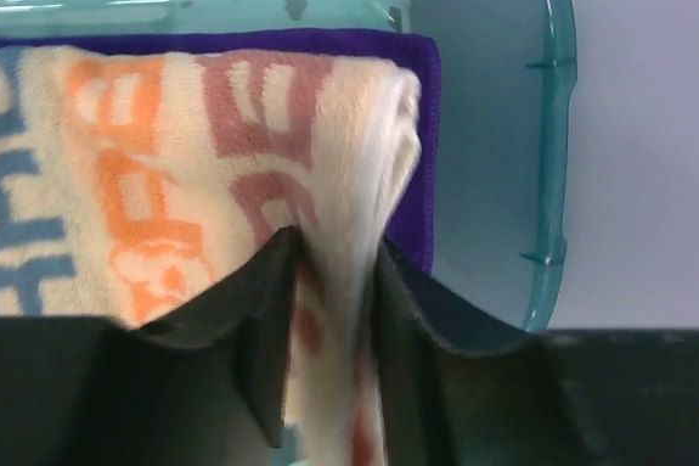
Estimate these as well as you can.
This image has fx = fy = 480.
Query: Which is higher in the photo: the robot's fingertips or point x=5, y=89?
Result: In the photo, point x=5, y=89 appears higher than the robot's fingertips.
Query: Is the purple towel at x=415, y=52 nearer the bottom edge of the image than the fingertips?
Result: No.
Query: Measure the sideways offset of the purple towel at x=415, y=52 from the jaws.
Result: I'd say 4.4 centimeters right.
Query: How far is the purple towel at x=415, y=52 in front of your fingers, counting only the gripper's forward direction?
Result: Still 13.4 centimeters.
